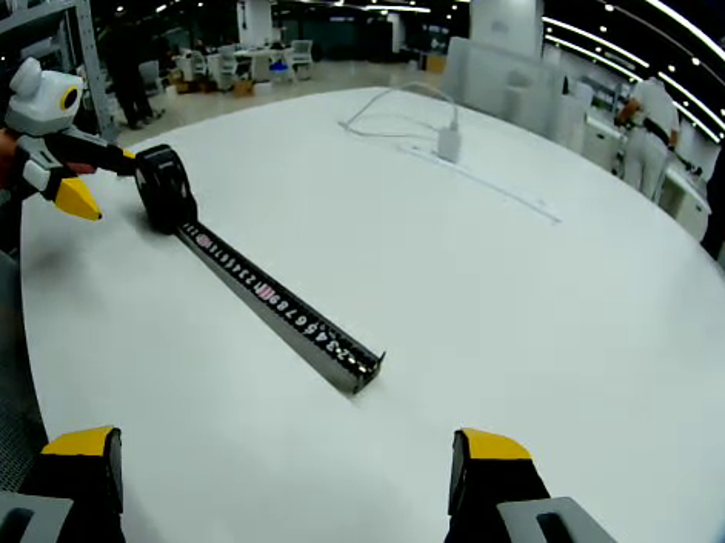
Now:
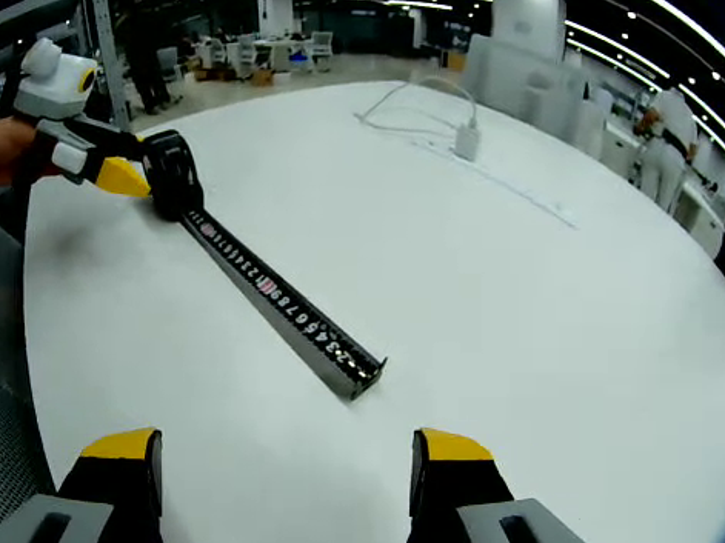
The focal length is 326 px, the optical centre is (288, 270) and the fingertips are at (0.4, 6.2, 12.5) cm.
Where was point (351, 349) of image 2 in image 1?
[351, 347]
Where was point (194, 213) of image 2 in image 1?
[189, 225]
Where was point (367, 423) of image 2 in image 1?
[371, 418]
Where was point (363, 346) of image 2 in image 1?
[362, 343]
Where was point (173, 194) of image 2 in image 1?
[166, 207]
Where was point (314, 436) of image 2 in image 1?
[322, 432]
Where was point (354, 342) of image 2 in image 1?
[353, 340]
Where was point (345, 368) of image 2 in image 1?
[346, 364]
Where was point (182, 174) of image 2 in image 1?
[176, 188]
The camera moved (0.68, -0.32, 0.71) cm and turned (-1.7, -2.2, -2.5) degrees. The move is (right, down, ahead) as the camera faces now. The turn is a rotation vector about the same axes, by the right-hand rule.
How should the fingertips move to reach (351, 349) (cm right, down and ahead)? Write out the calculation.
Same point in image 1: (351, 347)
Lens distortion: small
Without the rotation = (351, 347) rotated by (1.7, 2.2, 2.5) degrees = (360, 340)
Shift in x = 360 - 351 = 9 px, too small to triangulate
Depth by eye: about 18.5 cm
Right of the camera: about 3.7 cm
Down from the camera: about 4.6 cm
From the fingertips = (right, down, depth) - fingertips = (3.7, 4.6, 18.5) - (0.4, 6.2, 12.5) = (3.3, -1.6, 6.0) cm
Would the fingertips close on that exact spot? no
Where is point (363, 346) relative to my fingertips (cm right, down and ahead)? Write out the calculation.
Same point in image 1: (362, 343)
Lens distortion: small
Without the rotation = (362, 343) rotated by (1.7, 2.2, 2.5) degrees = (372, 337)
Shift in x = 372 - 363 = 9 px, too small to triangulate
Depth by eye: about 19.5 cm
Right of the camera: about 4.7 cm
Down from the camera: about 4.7 cm
From the fingertips = (right, down, depth) - fingertips = (4.7, 4.7, 19.5) - (0.4, 6.2, 12.5) = (4.3, -1.5, 7.0) cm
Would the fingertips close on that exact spot? no
